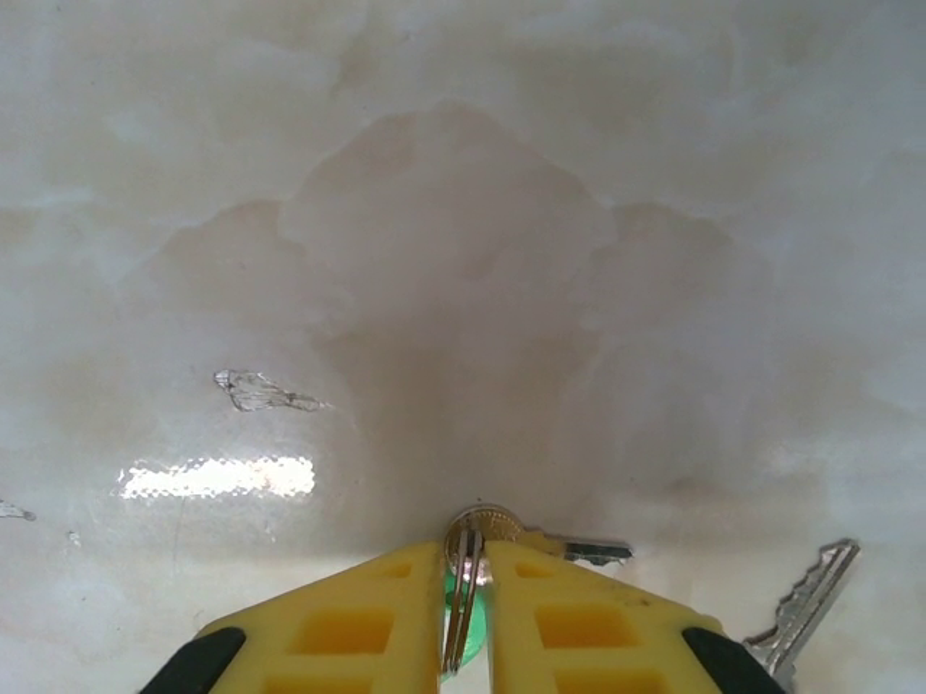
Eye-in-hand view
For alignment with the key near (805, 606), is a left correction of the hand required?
no

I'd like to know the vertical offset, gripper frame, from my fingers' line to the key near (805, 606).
20 millimeters down

